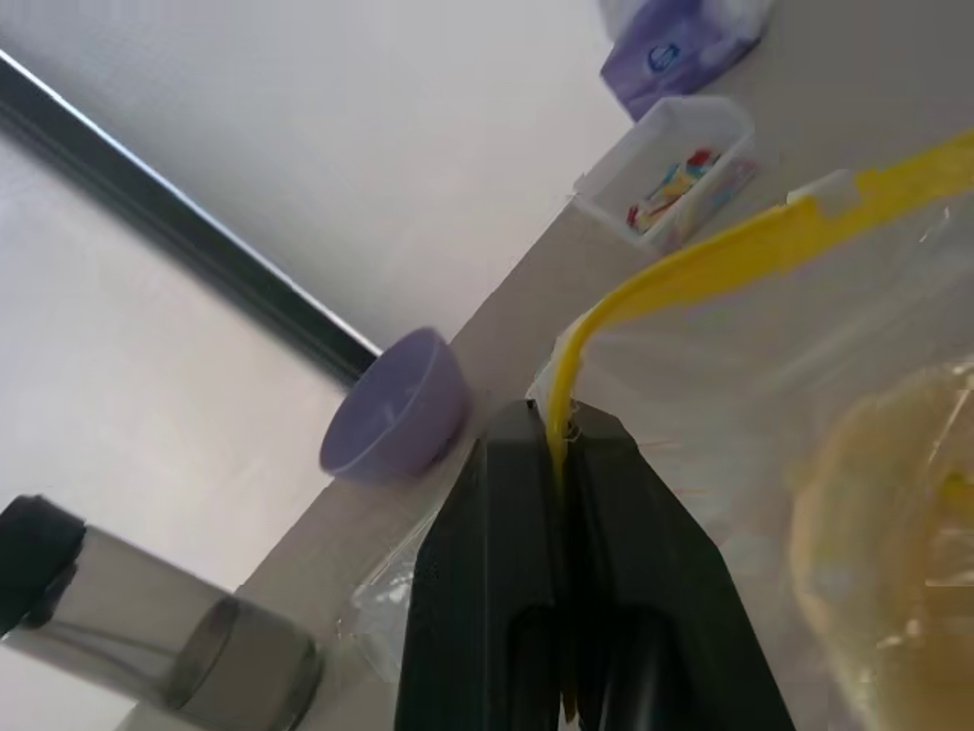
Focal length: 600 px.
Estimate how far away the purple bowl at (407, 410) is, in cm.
46.2
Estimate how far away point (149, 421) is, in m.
0.765
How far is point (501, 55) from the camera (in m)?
0.736
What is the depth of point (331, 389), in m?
0.818
